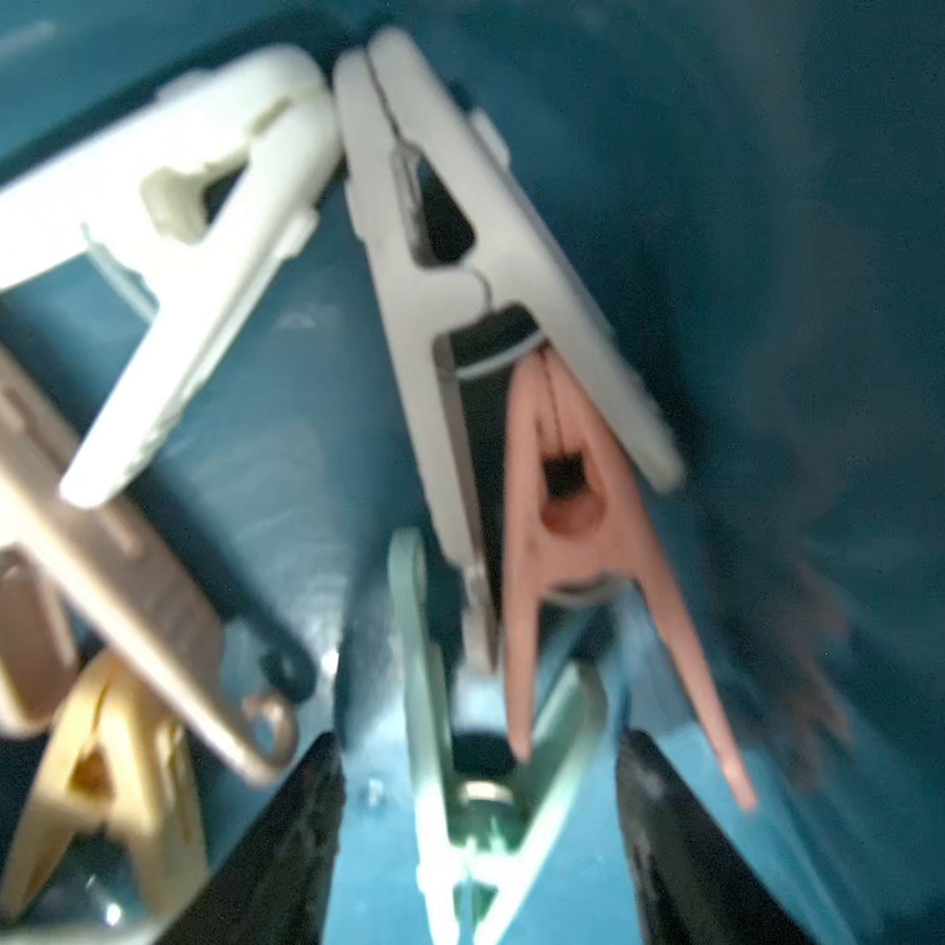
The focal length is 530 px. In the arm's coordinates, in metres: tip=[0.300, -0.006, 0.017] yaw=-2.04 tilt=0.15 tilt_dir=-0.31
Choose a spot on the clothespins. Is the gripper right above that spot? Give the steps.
Clothespins: at (97, 531)
Going straight down, the gripper lands at: (471, 756)
Offset right in the image ≈ -0.053 m
Offset up in the image ≈ 0.045 m
Image right, in the arm's axes = (cos(yaw), sin(yaw)) = (cos(-2.04), sin(-2.04)) = (-0.452, -0.892)
Image up, in the arm's axes = (-sin(yaw), cos(yaw)) = (0.892, -0.452)
Move = offset right × image right + offset up × image up = -0.053 × (-0.452, -0.892) + 0.045 × (0.892, -0.452) = (0.064, 0.027) m
New position = tip + move = (0.300, -0.006) + (0.064, 0.027) = (0.364, 0.021) m
Distance to move = √(0.064² + 0.027²) = 0.069 m
Lined up (within 0.02 m)? 0.069 ≥ 0.02, so no
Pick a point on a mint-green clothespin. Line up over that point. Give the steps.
Mint-green clothespin: at (414, 656)
Going straight down, the gripper lands at: (471, 756)
Offset right in the image ≈ -0.009 m
Offset up in the image ≈ 0.027 m
Image right, in the arm's axes = (cos(yaw), sin(yaw)) = (cos(-2.04), sin(-2.04)) = (-0.452, -0.892)
Image up, in the arm's axes = (-sin(yaw), cos(yaw)) = (0.892, -0.452)
Move = offset right × image right + offset up × image up = -0.009 × (-0.452, -0.892) + 0.027 × (0.892, -0.452) = (0.028, -0.004) m
New position = tip + move = (0.300, -0.006) + (0.028, -0.004) = (0.328, -0.010) m
Distance to move = √(0.028² + (-0.004)²) = 0.028 m
Lined up before moving (within 0.02 m)? 0.028 ≥ 0.02, so no
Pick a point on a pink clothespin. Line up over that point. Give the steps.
Pink clothespin: at (569, 524)
Going straight down, the gripper lands at: (471, 756)
Offset right in the image ≈ 0.014 m
Offset up in the image ≈ 0.047 m
Image right, in the arm's axes = (cos(yaw), sin(yaw)) = (cos(-2.04), sin(-2.04)) = (-0.452, -0.892)
Image up, in the arm's axes = (-sin(yaw), cos(yaw)) = (0.892, -0.452)
Move = offset right × image right + offset up × image up = 0.014 × (-0.452, -0.892) + 0.047 × (0.892, -0.452) = (0.036, -0.034) m
New position = tip + move = (0.300, -0.006) + (0.036, -0.034) = (0.336, -0.040) m
Distance to move = √(0.036² + (-0.034)²) = 0.050 m
Lined up before moving (within 0.02 m)? 0.050 ≥ 0.02, so no
